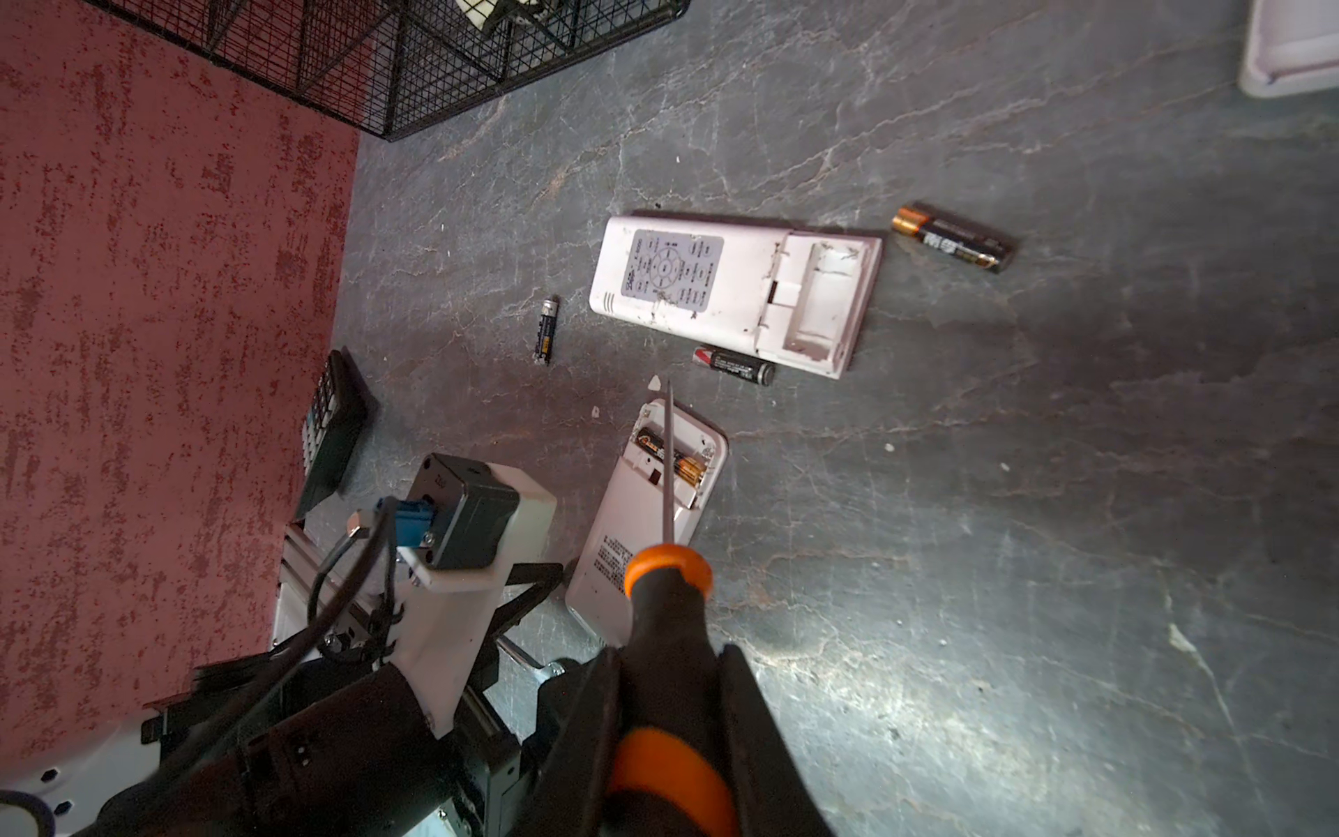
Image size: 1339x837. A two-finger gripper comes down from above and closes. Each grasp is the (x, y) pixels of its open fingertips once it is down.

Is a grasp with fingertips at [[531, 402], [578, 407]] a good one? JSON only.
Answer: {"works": false, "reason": "misses"}

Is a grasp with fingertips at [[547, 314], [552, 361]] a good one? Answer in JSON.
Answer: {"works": false, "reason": "slips"}

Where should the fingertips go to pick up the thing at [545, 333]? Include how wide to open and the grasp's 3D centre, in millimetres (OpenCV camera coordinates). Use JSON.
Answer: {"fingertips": [[529, 331], [573, 339]], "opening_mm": 47, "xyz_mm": [-75, -46, 323]}

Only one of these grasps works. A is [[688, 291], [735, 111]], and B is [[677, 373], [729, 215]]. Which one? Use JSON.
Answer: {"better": "B", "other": "finger_hits_object"}

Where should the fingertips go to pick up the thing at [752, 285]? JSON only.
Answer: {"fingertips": [[690, 385], [736, 211]]}

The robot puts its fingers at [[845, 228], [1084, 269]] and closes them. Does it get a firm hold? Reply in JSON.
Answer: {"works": false, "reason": "blocked"}

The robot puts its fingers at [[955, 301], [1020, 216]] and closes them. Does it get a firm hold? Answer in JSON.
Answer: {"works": true}

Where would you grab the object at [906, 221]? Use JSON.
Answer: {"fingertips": [[924, 282], [975, 204]]}

